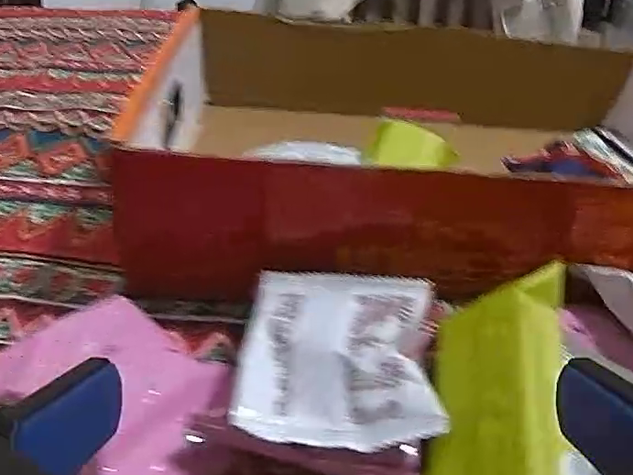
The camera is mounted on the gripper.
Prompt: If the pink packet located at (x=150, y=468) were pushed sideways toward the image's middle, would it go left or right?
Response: right

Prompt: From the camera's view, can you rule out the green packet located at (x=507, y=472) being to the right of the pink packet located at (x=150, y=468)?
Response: no

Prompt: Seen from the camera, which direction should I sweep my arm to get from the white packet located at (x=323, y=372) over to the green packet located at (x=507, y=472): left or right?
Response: right

